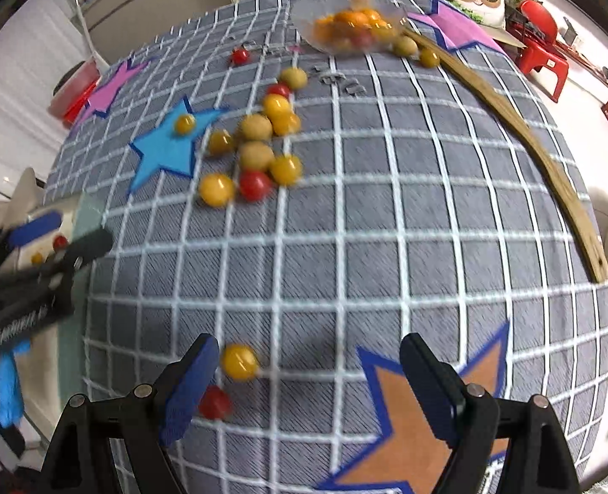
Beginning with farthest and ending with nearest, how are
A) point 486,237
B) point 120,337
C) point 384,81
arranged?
1. point 384,81
2. point 120,337
3. point 486,237

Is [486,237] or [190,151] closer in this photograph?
[486,237]

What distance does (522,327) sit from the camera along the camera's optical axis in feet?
0.41

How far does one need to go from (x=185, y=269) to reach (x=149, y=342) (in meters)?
0.06

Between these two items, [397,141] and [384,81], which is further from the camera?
[384,81]

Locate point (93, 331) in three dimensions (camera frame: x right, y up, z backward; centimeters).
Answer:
(-19.8, -7.4, -17.5)

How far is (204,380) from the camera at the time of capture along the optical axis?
87 millimetres

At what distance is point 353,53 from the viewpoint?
21.6 centimetres

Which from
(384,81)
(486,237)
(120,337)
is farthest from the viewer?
(384,81)

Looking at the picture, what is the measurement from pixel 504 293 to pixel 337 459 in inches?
6.04

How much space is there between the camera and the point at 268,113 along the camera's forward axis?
187 millimetres

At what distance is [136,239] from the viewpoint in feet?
0.63

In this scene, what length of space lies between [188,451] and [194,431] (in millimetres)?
21

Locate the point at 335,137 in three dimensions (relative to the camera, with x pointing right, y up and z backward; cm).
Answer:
(2.4, 8.4, -18.7)

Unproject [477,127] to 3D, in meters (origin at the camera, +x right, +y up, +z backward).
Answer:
(0.150, 0.108, -0.173)

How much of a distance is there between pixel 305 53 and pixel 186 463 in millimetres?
403

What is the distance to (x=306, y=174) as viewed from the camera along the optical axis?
181 millimetres

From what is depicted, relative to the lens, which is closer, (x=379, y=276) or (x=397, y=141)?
(x=379, y=276)

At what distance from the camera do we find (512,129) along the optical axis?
0.17m

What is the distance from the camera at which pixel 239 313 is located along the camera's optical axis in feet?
0.52

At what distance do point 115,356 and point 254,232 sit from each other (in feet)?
0.54

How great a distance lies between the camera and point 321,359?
14.3cm

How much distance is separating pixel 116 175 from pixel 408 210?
0.29 m
